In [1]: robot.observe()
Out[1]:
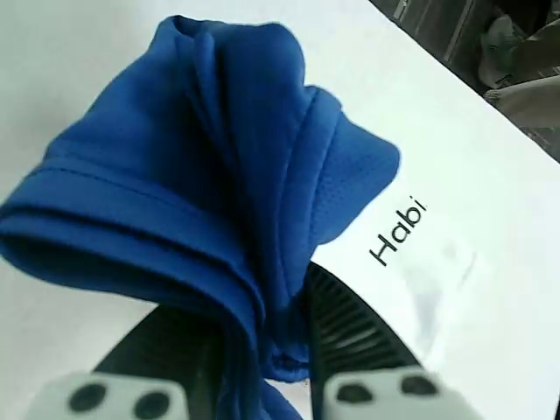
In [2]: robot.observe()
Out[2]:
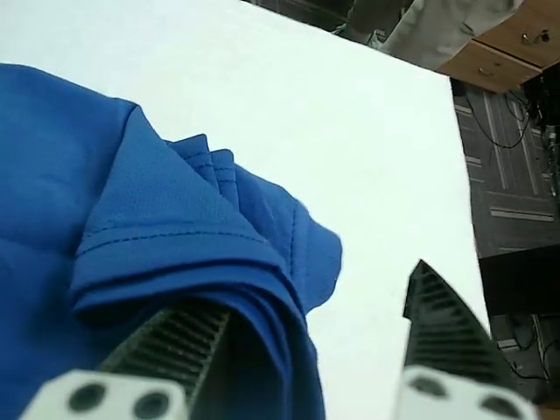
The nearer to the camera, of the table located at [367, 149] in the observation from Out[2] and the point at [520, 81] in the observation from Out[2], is the table located at [367, 149] in the observation from Out[2].
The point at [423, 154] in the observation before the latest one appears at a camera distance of 39.0 cm.
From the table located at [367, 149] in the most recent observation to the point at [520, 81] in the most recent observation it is 170.0 cm.
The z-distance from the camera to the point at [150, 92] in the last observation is 24.8 cm.
